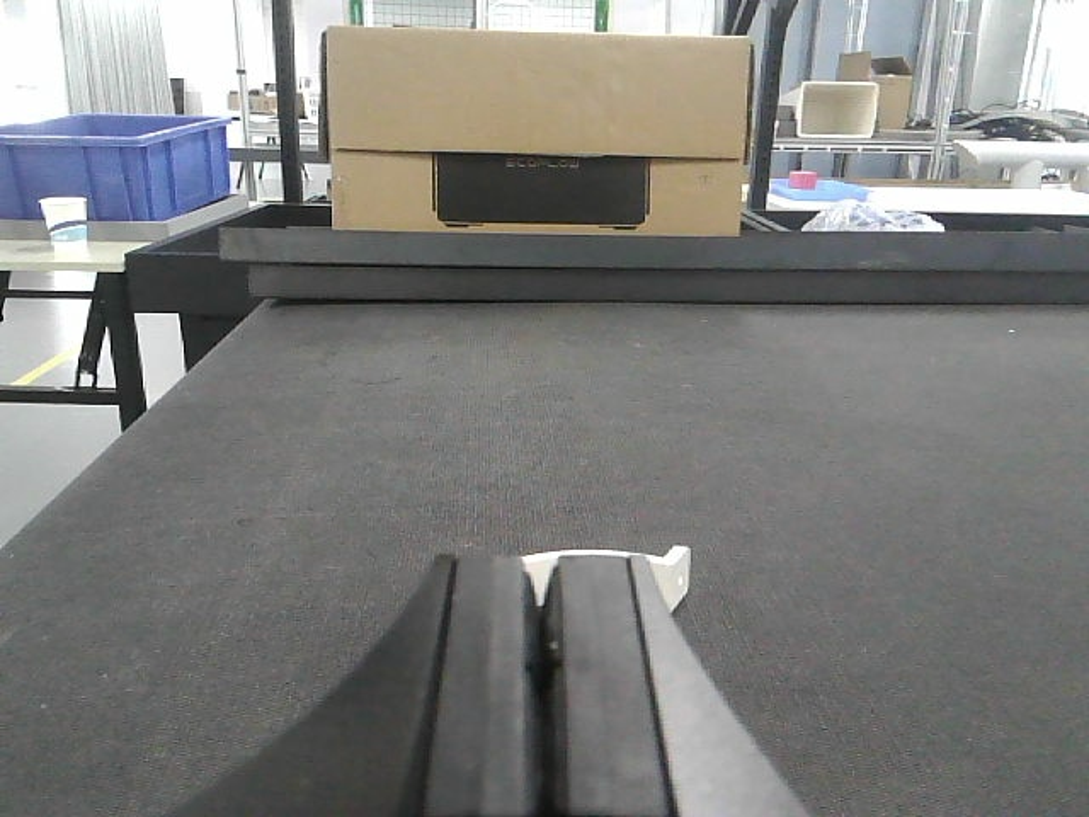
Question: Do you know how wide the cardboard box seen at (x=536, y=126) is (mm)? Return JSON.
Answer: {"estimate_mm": 205}

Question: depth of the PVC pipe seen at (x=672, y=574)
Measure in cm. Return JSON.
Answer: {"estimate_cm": 39.7}

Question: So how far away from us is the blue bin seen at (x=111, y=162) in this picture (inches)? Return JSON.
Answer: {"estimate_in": 54.7}

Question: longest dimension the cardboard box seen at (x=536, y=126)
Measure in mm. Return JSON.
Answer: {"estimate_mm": 457}

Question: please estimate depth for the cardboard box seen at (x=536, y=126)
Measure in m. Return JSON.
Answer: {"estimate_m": 0.902}

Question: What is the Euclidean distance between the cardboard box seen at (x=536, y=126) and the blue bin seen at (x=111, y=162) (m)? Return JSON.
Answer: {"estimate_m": 0.846}

